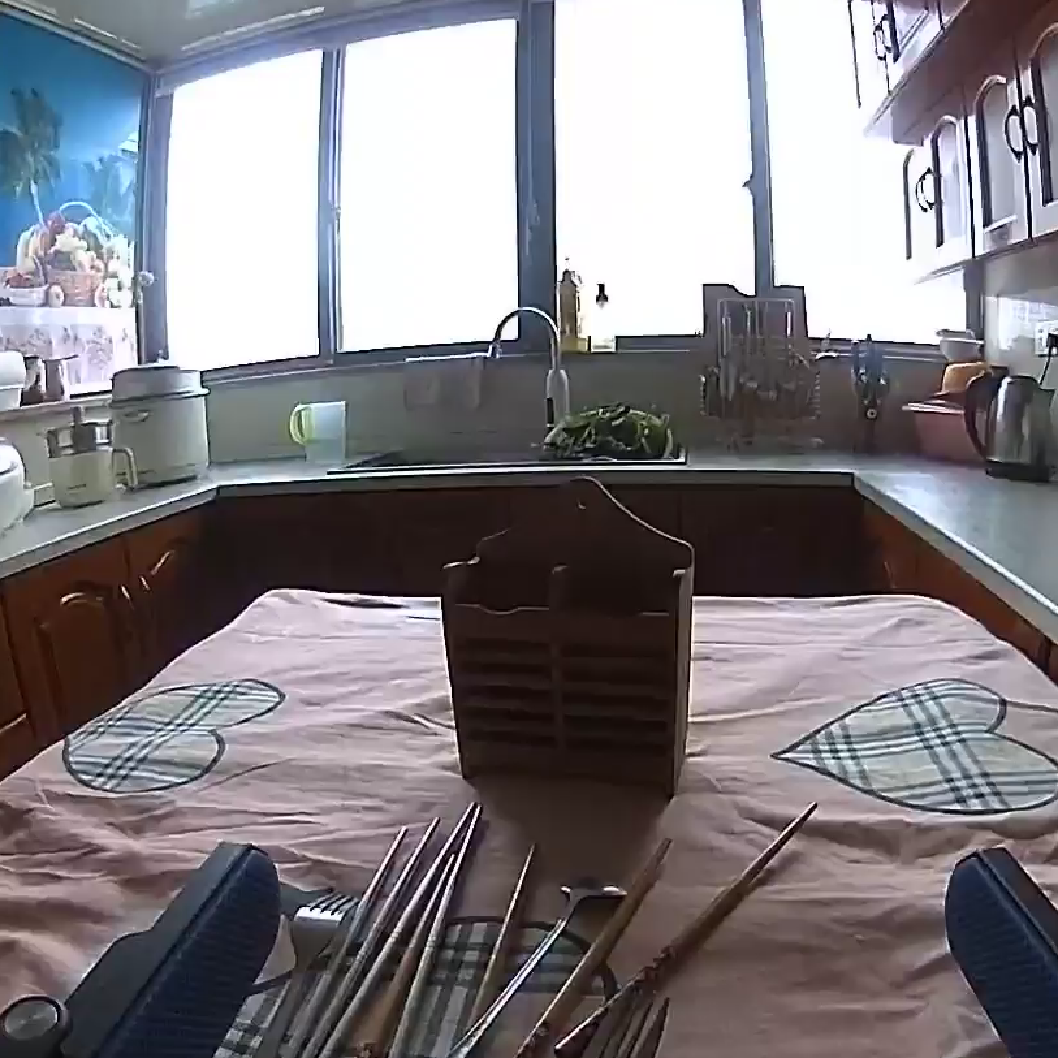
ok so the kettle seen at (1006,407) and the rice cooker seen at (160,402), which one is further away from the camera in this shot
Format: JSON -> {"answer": "rice cooker"}
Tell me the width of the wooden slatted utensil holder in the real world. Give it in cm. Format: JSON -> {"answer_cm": 13.6}
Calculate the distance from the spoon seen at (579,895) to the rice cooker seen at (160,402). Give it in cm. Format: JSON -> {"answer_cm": 183.2}
